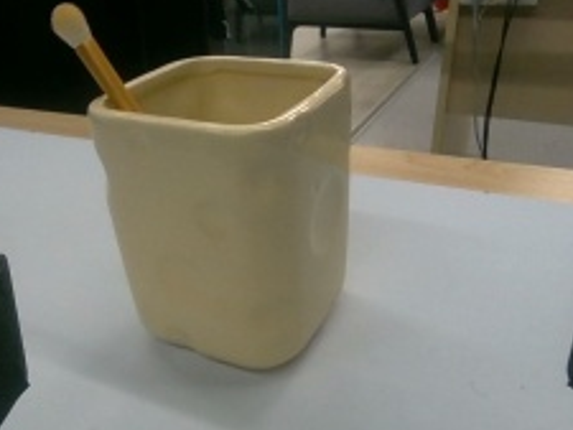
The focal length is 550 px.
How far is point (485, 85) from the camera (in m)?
1.401
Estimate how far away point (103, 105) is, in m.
0.208
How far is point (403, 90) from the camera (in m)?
2.758
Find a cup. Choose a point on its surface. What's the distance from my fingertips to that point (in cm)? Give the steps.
Where the fingertips would meet: pixel (299, 330), depth ≈ 11.2 cm
Cup: pixel (233, 237), depth ≈ 19.9 cm
Ahead = object depth − fingertip depth = 19.9 − 11.2 = 8.7 cm
Right of the fingertips ≈ -1.7 cm
Down from the fingertips ≈ -2.7 cm
Distance = √(ahead² + right² + down²) = √(8.7² + (-1.7)² + (-2.7)²) = 9.3 cm
